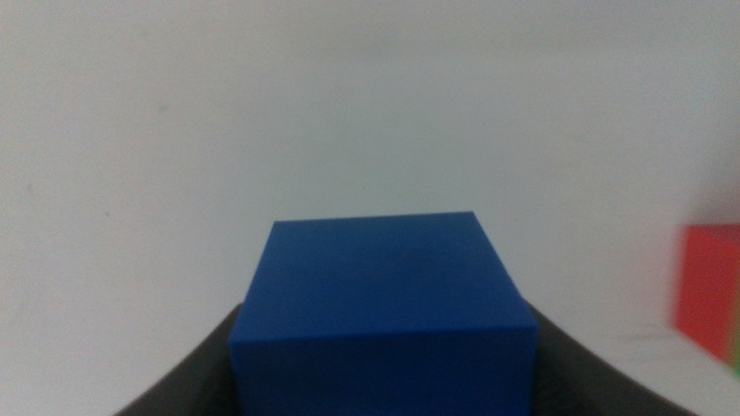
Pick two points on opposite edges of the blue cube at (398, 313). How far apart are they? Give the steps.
Real size: about 5.6 cm
Edge pixels: (239, 314), (531, 313)
Apparent size = sqrt((531 - 239)^2 + (314 - 313)^2) = 292 px
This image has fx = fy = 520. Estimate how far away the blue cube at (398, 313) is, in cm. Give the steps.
Depth = focal length * real size / apparent size = 520 * 5.6 / 292 = 10.0 cm
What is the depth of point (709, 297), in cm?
22.0
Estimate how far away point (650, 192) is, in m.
0.240
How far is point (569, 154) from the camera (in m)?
0.238
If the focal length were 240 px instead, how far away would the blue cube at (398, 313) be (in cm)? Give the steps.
Depth = focal length * real size / apparent size = 240 * 5.6 / 292 = 4.6 cm
